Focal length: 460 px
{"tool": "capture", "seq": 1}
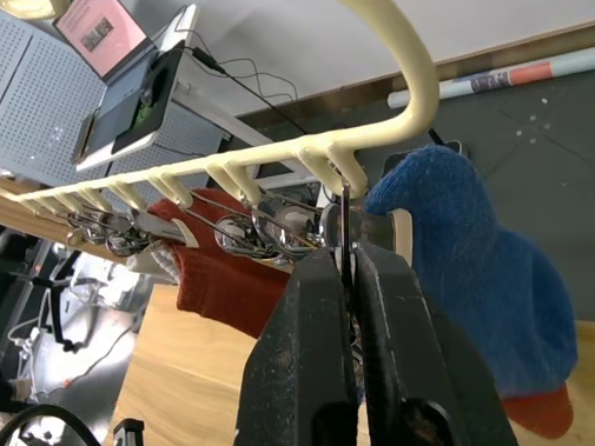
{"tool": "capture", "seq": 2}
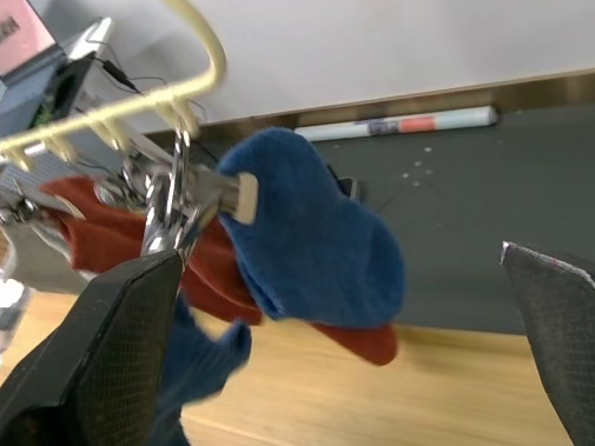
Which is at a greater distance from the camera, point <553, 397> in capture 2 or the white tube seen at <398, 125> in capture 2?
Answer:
The white tube seen at <398, 125> in capture 2
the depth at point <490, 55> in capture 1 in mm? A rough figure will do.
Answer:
1140 millimetres
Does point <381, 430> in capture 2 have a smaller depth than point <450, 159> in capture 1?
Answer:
No
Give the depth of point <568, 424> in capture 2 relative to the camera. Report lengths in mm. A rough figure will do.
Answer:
82 millimetres
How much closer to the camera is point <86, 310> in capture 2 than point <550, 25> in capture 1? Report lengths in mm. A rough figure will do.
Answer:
946 millimetres
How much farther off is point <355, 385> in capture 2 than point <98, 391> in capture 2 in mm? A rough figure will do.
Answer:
304 millimetres
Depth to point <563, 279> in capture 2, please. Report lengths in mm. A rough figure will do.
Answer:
81 millimetres
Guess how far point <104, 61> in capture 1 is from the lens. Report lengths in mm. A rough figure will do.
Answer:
1398 millimetres
